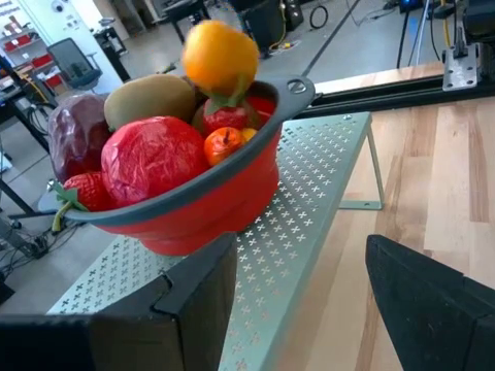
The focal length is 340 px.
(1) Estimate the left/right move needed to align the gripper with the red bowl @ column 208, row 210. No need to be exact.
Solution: 5 cm left or so.
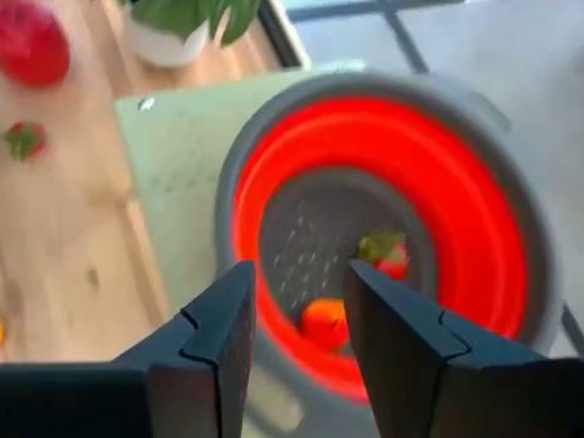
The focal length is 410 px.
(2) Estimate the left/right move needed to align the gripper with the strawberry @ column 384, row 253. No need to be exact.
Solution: 7 cm right or so.
